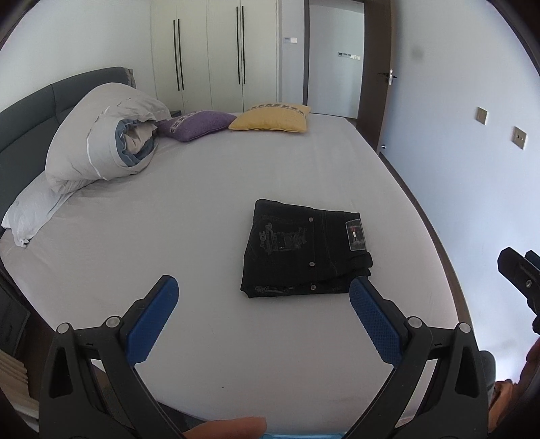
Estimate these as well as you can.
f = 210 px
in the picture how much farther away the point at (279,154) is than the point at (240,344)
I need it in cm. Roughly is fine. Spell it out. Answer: fifty-six centimetres
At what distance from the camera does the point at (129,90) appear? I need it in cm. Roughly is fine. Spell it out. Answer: eighty-nine centimetres
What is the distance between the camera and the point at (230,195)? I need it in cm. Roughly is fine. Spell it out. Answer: sixty-one centimetres
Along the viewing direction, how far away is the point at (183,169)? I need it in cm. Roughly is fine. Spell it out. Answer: seventy-six centimetres
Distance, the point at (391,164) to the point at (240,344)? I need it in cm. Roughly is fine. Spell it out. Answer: two hundred fifty-seven centimetres
